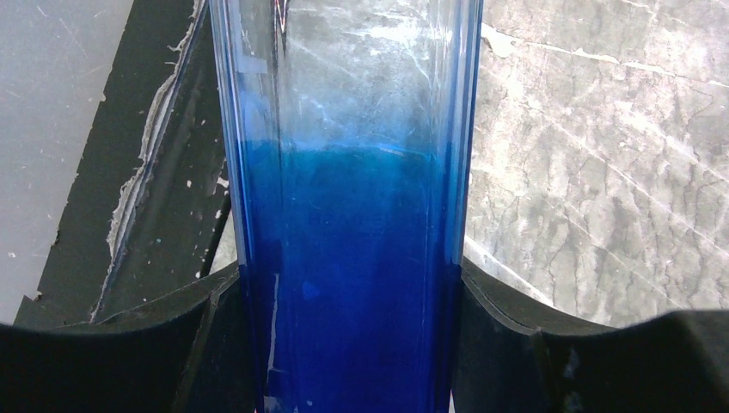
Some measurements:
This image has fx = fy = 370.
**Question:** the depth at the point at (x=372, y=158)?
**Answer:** 0.093 m.

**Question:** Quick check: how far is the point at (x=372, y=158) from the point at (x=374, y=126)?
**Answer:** 0.008 m.

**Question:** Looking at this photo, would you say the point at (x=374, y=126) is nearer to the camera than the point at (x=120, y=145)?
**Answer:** Yep.

